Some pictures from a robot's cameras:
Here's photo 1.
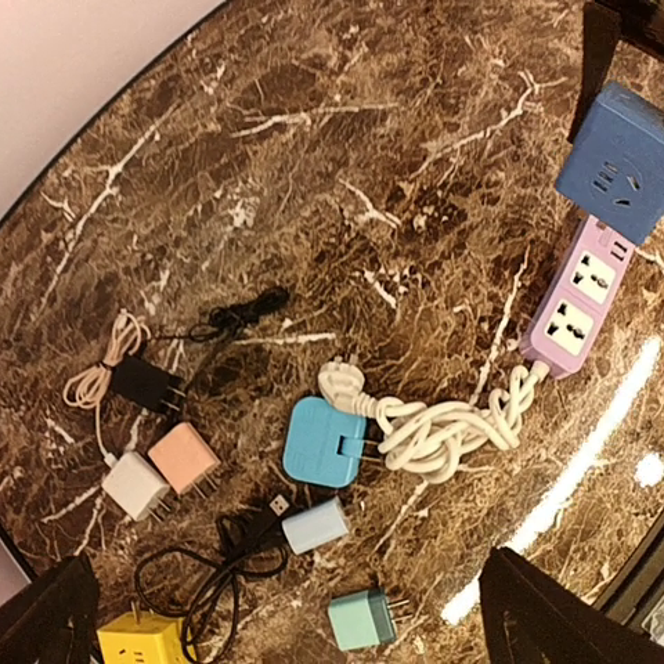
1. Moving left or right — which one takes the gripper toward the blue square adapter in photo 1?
right
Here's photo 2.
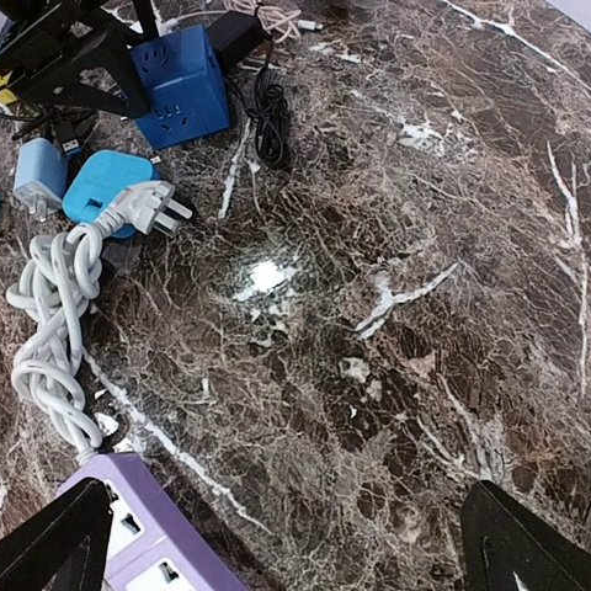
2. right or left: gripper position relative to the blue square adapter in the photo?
right
